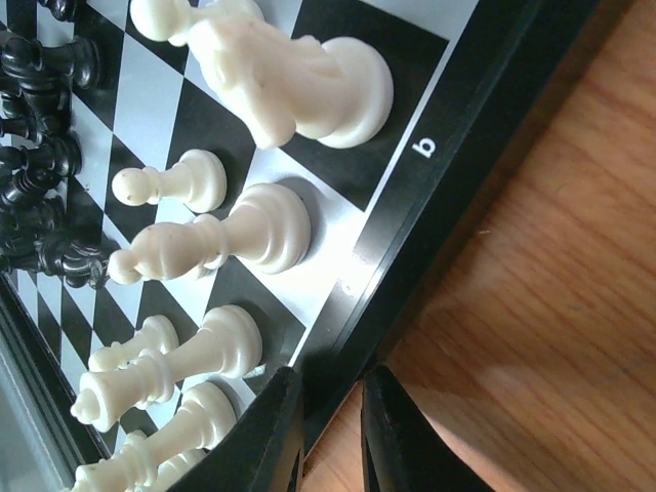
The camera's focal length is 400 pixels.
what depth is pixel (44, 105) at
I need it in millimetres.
144 mm.
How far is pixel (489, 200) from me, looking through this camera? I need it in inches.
3.0 in.
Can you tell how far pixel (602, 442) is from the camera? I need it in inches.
2.9 in.
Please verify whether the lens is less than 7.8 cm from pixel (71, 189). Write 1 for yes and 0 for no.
0
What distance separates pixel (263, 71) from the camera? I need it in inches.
2.4 in.
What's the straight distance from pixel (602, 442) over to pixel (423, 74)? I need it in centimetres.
7.3 cm.
